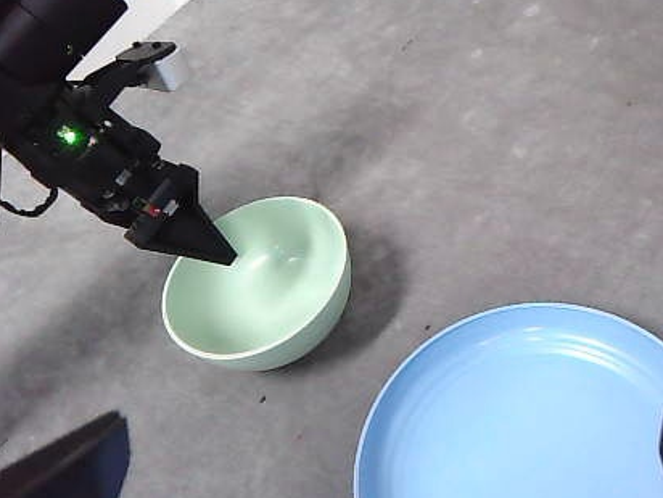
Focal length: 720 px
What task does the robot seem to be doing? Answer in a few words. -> Grasping or moving a bowl
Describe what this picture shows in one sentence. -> A black robot arm with a green light reaches into a tilted pale green bowl on a grey surface, with a light blue plate nearby.
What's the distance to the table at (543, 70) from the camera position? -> Approximately 60.4 cm.
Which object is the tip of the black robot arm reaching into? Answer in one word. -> Bowl
